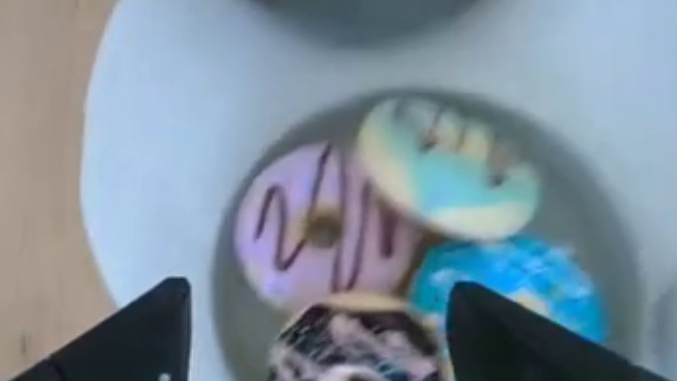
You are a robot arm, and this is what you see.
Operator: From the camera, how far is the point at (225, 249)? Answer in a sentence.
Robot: The camera is 28.9 centimeters from the point at (225, 249).
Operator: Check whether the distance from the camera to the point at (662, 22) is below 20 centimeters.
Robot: no
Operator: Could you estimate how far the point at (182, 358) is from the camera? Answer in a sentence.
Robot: Its depth is about 9.5 centimeters.
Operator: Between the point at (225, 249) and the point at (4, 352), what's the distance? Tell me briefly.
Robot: Close to 12.0 centimeters.
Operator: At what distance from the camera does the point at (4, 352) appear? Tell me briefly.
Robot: 28.8 centimeters from the camera.
